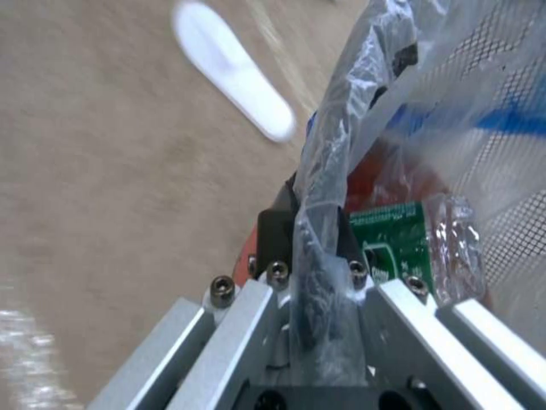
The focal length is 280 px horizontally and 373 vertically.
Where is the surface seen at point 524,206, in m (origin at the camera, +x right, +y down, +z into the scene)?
(0.145, 0.001, 0.158)

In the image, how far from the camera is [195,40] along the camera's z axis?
525 mm

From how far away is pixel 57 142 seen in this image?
1.283 feet

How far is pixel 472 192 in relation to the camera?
17.6 cm

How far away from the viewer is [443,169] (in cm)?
18.0

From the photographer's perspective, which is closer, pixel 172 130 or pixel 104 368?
pixel 104 368

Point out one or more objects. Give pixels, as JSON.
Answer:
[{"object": "bunched clear-and-blue liner", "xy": [323, 188]}]

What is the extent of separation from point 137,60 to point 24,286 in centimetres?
30.5

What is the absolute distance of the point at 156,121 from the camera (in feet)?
1.508

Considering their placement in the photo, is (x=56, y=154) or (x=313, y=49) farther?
(x=313, y=49)

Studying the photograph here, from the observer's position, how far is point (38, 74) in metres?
0.403

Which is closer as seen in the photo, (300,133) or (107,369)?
(107,369)

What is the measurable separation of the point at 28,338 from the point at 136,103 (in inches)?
11.16

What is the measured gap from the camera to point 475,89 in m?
0.153

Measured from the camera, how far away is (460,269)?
0.166m

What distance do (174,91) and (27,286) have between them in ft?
0.979

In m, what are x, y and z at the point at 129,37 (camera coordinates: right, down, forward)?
(-0.249, -0.218, 0.478)

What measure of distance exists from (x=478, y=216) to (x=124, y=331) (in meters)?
0.399
